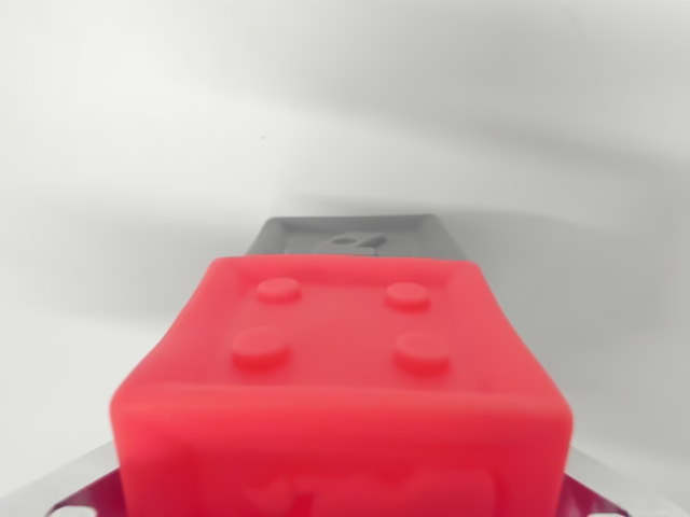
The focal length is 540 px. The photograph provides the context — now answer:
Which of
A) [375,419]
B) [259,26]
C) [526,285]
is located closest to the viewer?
[375,419]

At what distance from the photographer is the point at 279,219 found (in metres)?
0.172

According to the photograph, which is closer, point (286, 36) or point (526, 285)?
point (286, 36)

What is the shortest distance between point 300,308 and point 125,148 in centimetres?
10.8

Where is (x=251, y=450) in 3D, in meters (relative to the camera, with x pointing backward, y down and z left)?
(-0.069, 0.024, 0.013)

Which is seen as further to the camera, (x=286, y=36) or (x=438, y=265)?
(x=286, y=36)

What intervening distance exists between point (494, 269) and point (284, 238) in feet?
0.229

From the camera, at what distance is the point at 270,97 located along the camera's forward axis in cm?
16.3

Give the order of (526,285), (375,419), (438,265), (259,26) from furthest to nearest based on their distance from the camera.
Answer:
(526,285), (259,26), (438,265), (375,419)

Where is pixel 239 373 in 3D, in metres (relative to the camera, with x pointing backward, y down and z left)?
(-0.073, 0.015, 0.015)

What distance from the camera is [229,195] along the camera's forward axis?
172 mm

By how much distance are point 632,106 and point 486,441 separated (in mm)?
133

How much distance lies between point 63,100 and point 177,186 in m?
0.041

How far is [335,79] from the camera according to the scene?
0.529 ft

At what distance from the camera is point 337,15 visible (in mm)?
156

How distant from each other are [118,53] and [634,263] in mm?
171

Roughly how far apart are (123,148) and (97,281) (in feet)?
0.149

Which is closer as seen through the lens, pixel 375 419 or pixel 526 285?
pixel 375 419

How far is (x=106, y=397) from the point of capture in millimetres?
193

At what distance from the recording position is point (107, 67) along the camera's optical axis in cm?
16.1

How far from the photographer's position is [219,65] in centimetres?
16.1

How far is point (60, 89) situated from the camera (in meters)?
0.163

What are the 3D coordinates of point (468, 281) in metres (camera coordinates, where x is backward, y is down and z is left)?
(-0.101, 0.004, -0.021)
